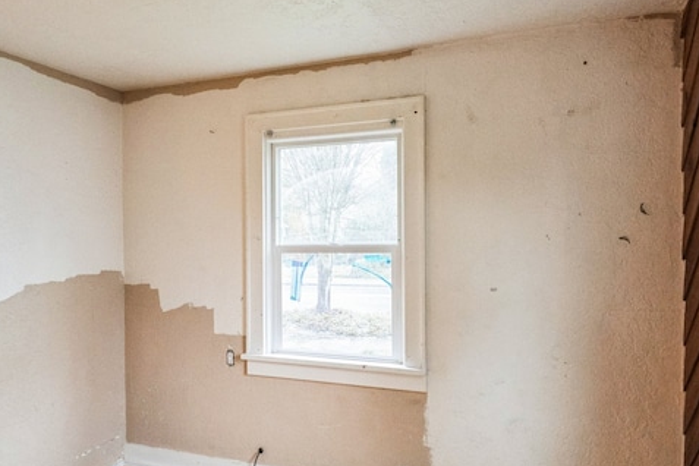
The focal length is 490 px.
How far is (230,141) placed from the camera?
2869mm

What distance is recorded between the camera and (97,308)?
2.87 metres

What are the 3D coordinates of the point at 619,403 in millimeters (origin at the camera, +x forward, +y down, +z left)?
(2268, 762, -1192)

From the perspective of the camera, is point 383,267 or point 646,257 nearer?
point 646,257

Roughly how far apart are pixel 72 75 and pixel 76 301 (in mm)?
1296

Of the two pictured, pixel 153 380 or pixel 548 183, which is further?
pixel 153 380

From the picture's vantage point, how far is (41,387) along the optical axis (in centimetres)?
251

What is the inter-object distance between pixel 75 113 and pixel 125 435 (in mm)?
2039

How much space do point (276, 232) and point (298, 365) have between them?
0.77m

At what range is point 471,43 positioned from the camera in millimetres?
2471

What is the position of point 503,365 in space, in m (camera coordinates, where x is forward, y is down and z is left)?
(2.41, 0.64, -0.73)

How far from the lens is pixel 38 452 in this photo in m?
2.48

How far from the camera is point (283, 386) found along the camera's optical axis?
275 cm

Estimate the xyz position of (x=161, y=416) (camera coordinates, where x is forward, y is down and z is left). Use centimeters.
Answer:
(298, 116, 118)

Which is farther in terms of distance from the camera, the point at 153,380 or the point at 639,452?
the point at 153,380

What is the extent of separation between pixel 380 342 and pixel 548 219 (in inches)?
41.2

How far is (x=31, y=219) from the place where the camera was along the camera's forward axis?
247cm

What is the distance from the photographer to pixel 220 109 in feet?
9.47

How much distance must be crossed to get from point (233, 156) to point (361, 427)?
1681 millimetres

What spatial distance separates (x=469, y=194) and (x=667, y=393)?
1.21m

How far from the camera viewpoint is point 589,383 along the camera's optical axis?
7.55 feet
